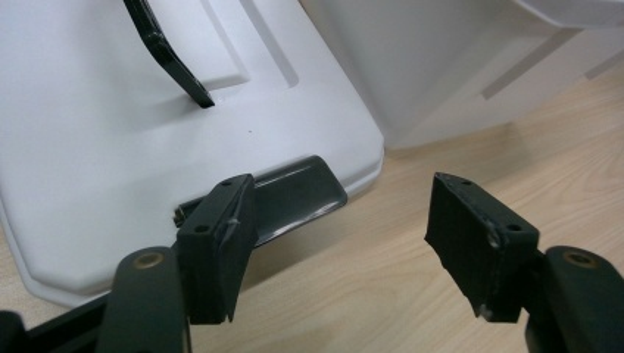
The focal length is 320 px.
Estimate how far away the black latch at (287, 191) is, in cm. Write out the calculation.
Physical size ≈ 2.8 cm
Edges: (277, 169), (303, 224)
Size in the image = √((303 − 277)² + (224 − 169)²) = 61 px
Distance from the camera = focal length × physical size / size in the image = 320 × 2.8 / 61 = 14.7 cm
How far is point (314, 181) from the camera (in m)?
0.15
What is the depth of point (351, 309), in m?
0.17
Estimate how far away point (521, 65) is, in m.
0.16
